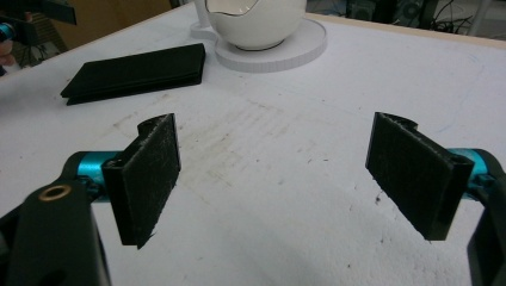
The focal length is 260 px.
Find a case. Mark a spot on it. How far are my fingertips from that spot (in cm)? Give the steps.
Where the fingertips would meet: pixel (273, 157), depth: about 11.2 cm
Case: pixel (136, 72), depth: about 35.2 cm
Ahead = object depth - fingertip depth = 35.2 - 11.2 = 24.0 cm
Right of the fingertips: about -16.7 cm
Down from the fingertips: about -10.3 cm
Total distance = sqrt(ahead^2 + right^2 + down^2) = sqrt(24.0^2 + (-16.7)^2 + (-10.3)^2) = 31.0 cm
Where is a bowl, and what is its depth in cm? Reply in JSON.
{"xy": [257, 19], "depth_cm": 30.3}
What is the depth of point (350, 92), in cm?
28.2
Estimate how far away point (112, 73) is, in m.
0.358
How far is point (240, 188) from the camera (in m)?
0.208
